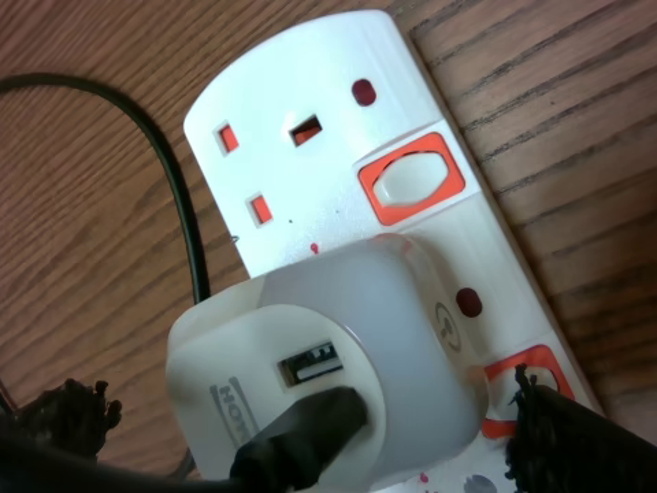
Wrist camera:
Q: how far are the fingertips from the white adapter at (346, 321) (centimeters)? 2.8
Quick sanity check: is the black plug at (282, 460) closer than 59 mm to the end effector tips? yes
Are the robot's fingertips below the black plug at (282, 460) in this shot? no
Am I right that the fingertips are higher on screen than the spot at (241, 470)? yes
